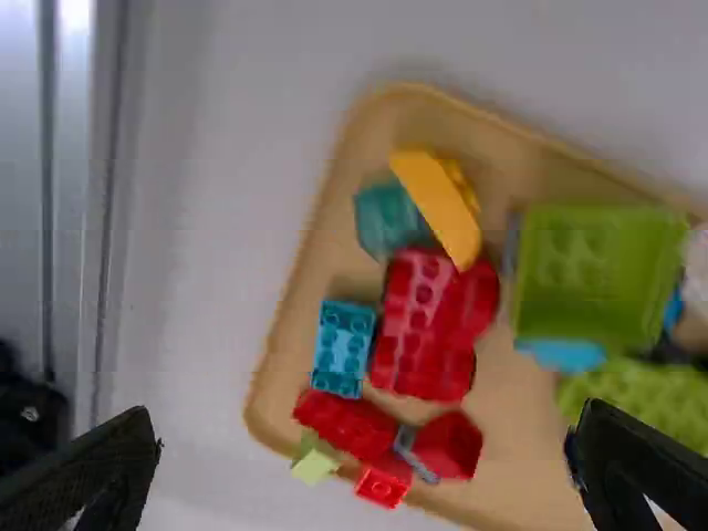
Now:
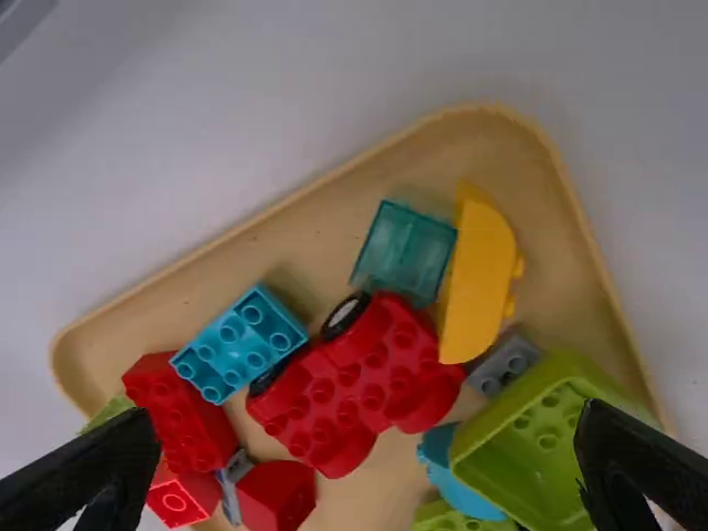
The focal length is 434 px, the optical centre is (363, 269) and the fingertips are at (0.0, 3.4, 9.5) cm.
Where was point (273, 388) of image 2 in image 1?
[377, 360]
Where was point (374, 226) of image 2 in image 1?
[361, 213]
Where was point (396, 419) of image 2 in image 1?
[468, 329]
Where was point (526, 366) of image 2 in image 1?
[521, 230]
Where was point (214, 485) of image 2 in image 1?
[398, 461]
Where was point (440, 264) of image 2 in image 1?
[416, 206]
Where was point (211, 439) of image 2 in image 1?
[371, 425]
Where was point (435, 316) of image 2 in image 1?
[442, 242]
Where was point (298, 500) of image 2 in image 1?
[464, 441]
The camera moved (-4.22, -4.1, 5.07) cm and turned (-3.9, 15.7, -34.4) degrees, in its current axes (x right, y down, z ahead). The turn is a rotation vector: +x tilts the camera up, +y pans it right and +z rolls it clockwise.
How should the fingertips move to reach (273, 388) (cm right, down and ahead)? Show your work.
Match in image 1: (377, 360)
Lens distortion: small
With the camera's turn undone = (377, 360) rotated by (3.9, -15.7, 34.4) degrees = (216, 291)
Shift in y = 291 - 388 = -97 px
Pixels from centre = 291 - 269 = 22 px
Depth = (focal length * move down - pixels from centre * move ahead) / shift = (434 * (-4.1) - 22 * 5.07) / (-97) = (-1779.4 - 111.54) / (-97) = -1890.94 / (-97) = 19.5 cm
Right of the camera = (x - centre x) * depth / focal length = (273 - 363) * 19.5 / 434 = -4.0 cm
Down from the camera = (y - centre y) * depth / focal length = (388 - 269) * 19.5 / 434 = 5.3 cm
From the fingertips = (right, down, depth) - fingertips = (-4.0, 5.3, 19.5) - (0.0, 3.4, 9.5) = (-4.0, 1.9, 10.0) cm
Between the fingers? no
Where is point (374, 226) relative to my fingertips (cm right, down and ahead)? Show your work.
Match in image 1: (361, 213)
Lens distortion: small
With the camera's turn undone = (361, 213) rotated by (3.9, -15.7, 34.4) degrees = (288, 156)
Shift in x = 288 - 374 = -86 px
Pixels from centre = 288 - 363 = -75 px
Depth = (focal length * move right - pixels from centre * move ahead) / shift = (434 * (-4.22) - (-75) * 5.07) / (-86) = (-1831.48 - (-380.25)) / (-86) = -1451.23 / (-86) = 16.9 cm
Right of the camera = (x - centre x) * depth / focal length = (374 - 363) * 16.9 / 434 = 0.4 cm
Down from the camera = (y - centre y) * depth / focal length = (226 - 269) * 16.9 / 434 = -1.7 cm
From the fingertips = (right, down, depth) - fingertips = (0.4, -1.7, 16.9) - (0.0, 3.4, 9.5) = (0.4, -5.1, 7.4) cm
Between the fingers? no
